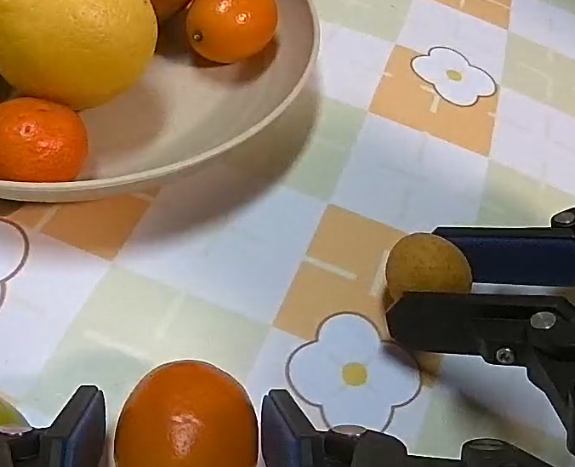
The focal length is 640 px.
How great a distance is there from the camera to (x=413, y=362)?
0.199m

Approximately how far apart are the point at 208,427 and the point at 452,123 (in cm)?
18.1

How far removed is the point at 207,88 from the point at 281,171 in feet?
0.157

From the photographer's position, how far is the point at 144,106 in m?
0.238

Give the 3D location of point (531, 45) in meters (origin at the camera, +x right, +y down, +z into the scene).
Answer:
(0.137, -0.102, 0.322)

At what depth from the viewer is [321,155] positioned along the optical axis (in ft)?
0.799

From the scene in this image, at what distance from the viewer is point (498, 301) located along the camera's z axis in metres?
0.166

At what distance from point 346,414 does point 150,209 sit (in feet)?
0.311

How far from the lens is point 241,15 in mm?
241

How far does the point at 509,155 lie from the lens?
26.5 centimetres

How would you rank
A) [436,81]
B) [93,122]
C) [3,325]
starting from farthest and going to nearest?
[436,81], [93,122], [3,325]

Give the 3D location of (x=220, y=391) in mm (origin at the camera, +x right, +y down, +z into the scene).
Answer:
(-15, 38, 149)

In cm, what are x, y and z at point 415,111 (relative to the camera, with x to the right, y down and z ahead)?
(5.6, -5.2, 26.9)

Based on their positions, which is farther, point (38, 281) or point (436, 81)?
point (436, 81)

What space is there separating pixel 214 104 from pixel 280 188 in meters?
0.045

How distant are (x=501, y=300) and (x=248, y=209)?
95 mm

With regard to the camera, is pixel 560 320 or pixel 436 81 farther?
pixel 436 81

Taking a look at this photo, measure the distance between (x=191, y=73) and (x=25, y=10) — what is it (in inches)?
3.38

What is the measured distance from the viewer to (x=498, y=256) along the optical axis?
0.197 meters

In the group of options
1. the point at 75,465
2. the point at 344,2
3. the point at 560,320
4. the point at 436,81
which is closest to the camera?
the point at 75,465

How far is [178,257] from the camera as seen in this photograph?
20.6 cm

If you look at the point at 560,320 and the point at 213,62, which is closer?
the point at 560,320

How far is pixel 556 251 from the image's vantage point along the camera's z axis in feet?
0.610
